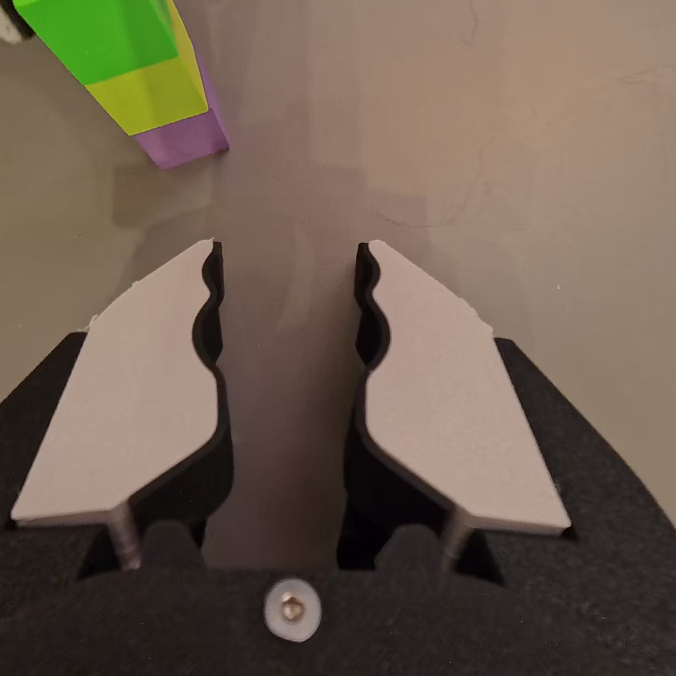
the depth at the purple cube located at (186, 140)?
0.139 m

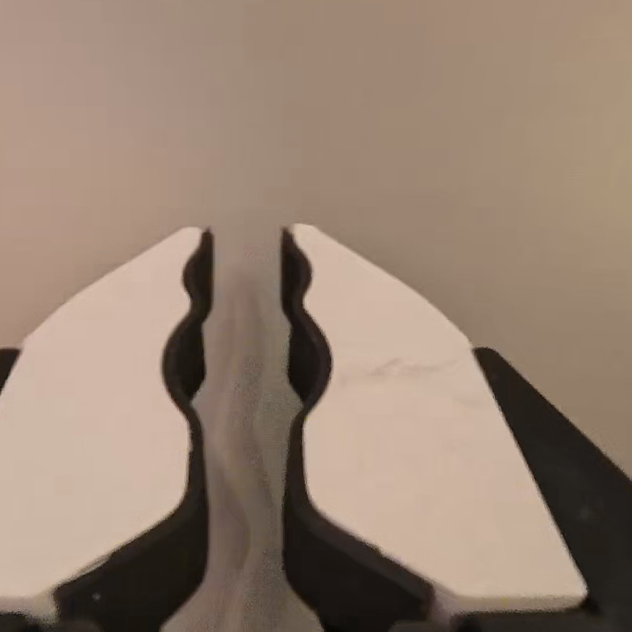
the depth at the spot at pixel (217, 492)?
0.161 m

